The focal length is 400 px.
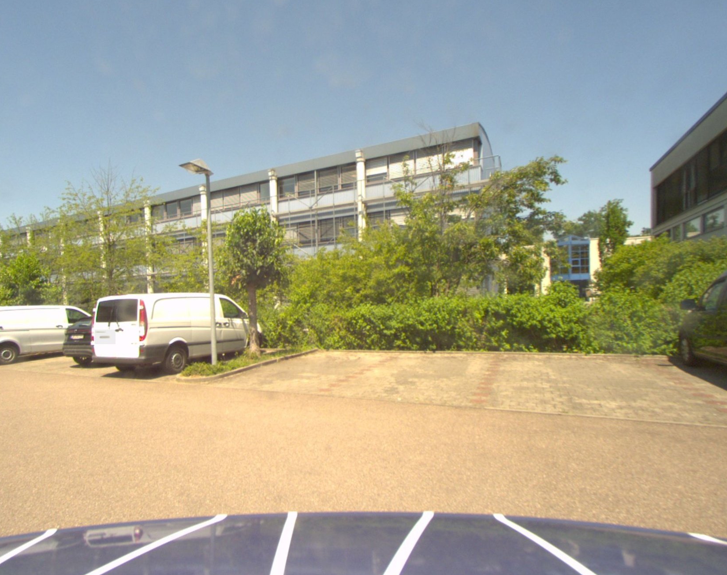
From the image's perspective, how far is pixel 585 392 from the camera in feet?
23.4

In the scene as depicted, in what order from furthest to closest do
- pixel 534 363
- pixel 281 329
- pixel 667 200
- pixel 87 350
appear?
1. pixel 667 200
2. pixel 281 329
3. pixel 534 363
4. pixel 87 350

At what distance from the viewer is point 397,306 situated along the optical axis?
474 inches

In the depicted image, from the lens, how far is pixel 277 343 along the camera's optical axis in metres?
12.9

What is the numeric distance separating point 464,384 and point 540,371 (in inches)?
83.6

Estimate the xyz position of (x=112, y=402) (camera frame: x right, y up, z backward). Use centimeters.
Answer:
(-462, -209, -655)

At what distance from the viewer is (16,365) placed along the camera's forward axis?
11404mm

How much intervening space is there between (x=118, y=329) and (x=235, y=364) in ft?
9.28

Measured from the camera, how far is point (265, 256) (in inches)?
380

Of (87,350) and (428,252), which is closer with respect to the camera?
(87,350)

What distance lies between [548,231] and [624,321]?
14.4ft

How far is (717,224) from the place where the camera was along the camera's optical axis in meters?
22.8

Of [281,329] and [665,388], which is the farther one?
[281,329]

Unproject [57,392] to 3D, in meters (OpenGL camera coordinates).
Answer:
(-6.58, -2.22, -7.46)

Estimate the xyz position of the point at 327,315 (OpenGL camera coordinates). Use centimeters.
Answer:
(-126, -87, -1254)

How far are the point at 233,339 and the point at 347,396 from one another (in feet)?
16.2

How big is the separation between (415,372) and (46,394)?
7.91 meters

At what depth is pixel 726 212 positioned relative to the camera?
20499 millimetres

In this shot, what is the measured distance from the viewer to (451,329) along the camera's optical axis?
10.8m

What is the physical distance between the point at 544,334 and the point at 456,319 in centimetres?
191

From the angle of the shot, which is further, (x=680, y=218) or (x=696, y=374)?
(x=680, y=218)

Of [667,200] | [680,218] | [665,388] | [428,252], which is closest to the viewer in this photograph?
[665,388]

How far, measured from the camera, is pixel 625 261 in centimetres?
2201
